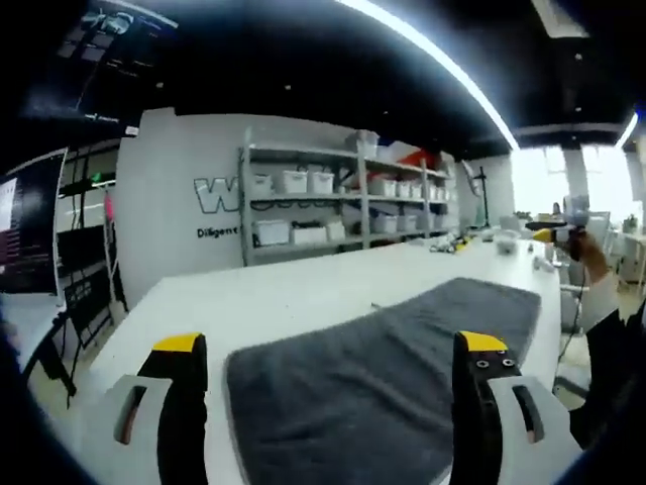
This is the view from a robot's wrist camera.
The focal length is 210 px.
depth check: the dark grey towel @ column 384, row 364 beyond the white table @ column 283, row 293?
no

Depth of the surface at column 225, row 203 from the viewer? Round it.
2.5 m

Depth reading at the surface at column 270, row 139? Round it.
2.8 m

